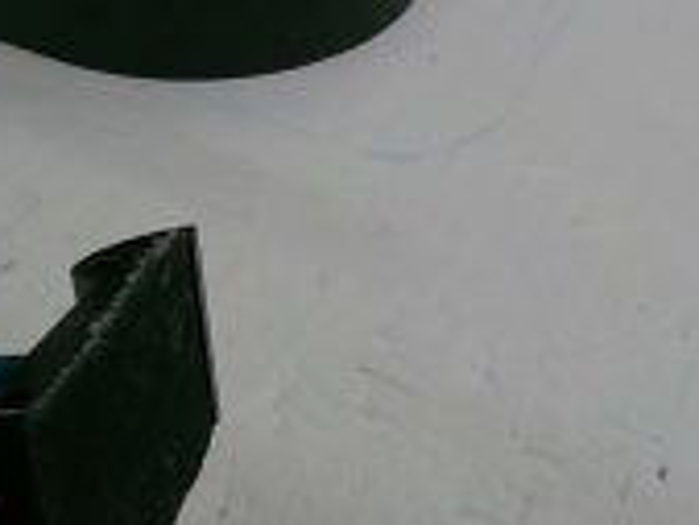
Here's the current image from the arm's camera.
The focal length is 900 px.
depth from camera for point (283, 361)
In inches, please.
7.5 inches.
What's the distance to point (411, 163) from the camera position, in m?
0.238 meters.
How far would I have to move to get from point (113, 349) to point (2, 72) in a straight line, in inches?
7.8 inches.
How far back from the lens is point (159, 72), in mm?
258 millimeters.
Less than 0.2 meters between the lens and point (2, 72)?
Nope.
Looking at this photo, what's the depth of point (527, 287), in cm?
20.8 centimeters.
